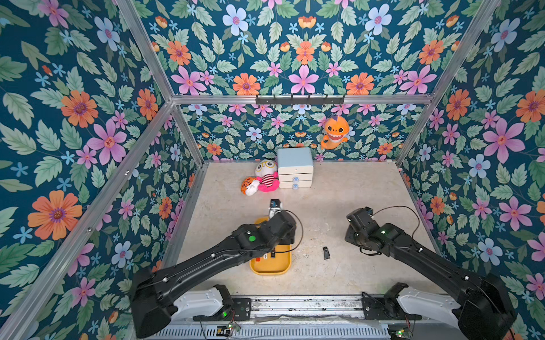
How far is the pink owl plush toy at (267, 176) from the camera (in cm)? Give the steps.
Real span ≈ 18.5 cm
Edge pixels: (267, 159), (267, 193)
Span in pixels = 193 − 159 = 34 px
Focal length ≈ 210 px
Depth = focal length × real span / span in pixels = 210 × 18.5 / 34 = 114.3 cm
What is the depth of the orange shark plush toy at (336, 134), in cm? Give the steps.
Real span ≈ 10.9 cm
Edge pixels: (325, 132), (347, 136)
Span in pixels = √((347 − 325)² + (136 − 132)²) = 22 px
Depth = focal length × real span / span in pixels = 210 × 10.9 / 22 = 104.0 cm
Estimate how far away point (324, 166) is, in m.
1.21
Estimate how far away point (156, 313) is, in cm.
38.8
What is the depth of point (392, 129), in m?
1.10
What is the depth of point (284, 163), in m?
1.00
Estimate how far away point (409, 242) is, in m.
0.54
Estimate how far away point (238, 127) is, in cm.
109.4
